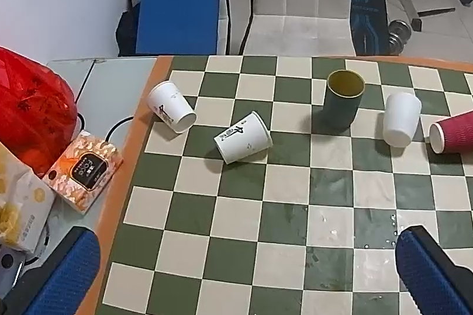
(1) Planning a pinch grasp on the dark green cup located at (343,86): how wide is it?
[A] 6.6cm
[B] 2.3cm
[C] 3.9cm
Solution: [A] 6.6cm
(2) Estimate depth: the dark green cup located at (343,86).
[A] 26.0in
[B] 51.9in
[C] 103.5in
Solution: [A] 26.0in
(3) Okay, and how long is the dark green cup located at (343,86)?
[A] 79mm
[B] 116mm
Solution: [B] 116mm
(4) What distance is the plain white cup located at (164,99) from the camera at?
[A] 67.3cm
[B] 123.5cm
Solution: [A] 67.3cm
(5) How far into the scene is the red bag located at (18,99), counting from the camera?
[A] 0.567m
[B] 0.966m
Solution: [A] 0.567m
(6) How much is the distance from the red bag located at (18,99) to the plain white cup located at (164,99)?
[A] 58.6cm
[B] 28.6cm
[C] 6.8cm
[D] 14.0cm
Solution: [B] 28.6cm
